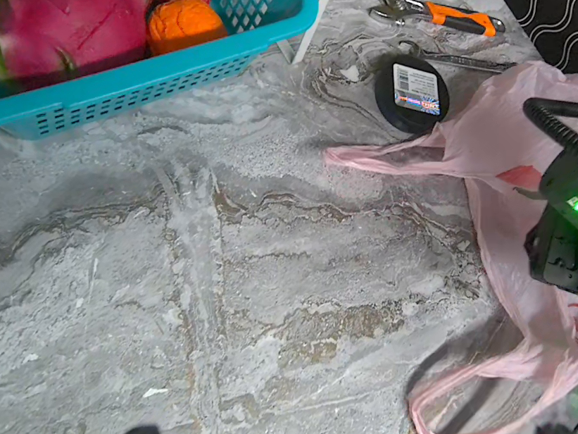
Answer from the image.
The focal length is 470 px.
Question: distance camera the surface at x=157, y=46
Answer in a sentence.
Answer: The surface at x=157, y=46 is at a depth of 0.379 metres.

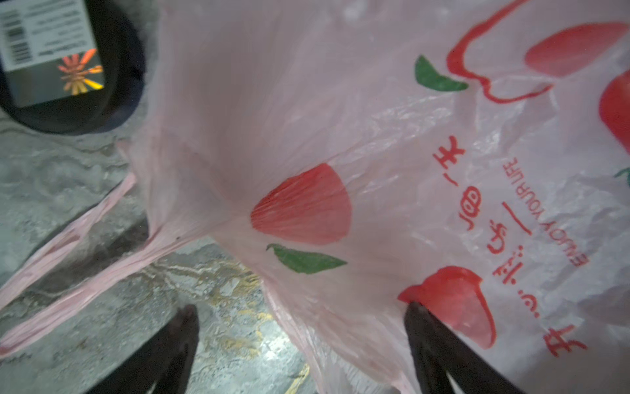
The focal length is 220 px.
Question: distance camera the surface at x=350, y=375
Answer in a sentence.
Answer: The surface at x=350, y=375 is at a depth of 0.150 metres.

